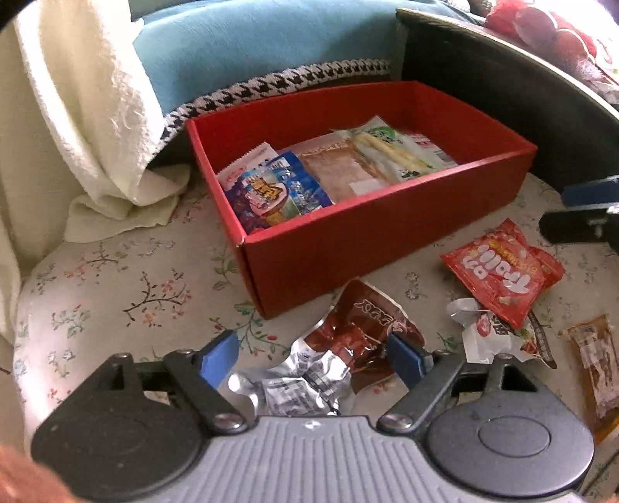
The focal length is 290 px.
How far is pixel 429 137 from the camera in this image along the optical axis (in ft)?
1.041

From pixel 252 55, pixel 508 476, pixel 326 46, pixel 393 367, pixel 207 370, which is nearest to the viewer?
pixel 508 476

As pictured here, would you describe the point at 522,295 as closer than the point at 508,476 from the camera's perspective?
No

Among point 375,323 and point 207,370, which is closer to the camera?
point 207,370

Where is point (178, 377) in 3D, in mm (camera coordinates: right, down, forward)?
(-41, 33, 77)

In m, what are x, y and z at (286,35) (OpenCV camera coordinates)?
(-0.025, -0.235, 0.220)

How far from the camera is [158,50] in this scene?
0.171m

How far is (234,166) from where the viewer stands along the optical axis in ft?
0.854

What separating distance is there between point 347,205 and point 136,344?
0.161 meters

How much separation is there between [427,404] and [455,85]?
0.398 metres

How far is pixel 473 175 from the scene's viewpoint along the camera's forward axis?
0.170 metres

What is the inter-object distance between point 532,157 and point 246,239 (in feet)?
0.888

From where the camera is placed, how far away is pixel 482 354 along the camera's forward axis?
0.470ft

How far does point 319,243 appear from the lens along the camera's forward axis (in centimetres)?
14.5

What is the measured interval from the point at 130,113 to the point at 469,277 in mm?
268

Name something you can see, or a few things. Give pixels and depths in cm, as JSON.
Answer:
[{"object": "crumpled brown-and-silver snack pack", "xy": [348, 348], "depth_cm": 14.6}, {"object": "blue pack", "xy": [271, 192], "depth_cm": 20.2}, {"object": "red box", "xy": [364, 228], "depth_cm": 15.4}, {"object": "green bamboo-shoot pack", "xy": [387, 149], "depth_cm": 26.4}, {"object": "red Trolli candy pack", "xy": [503, 271], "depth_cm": 17.9}]

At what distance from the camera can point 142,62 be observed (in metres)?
0.167

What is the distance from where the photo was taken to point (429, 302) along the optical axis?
18.3 centimetres
